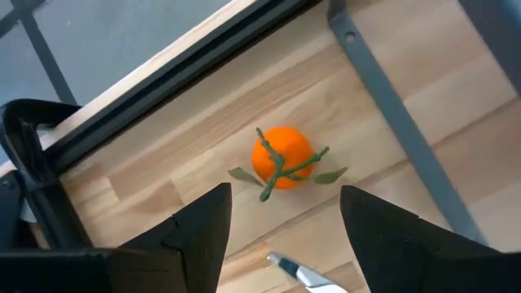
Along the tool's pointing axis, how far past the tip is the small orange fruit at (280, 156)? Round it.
7 cm
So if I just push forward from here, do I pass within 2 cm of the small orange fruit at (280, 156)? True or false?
True
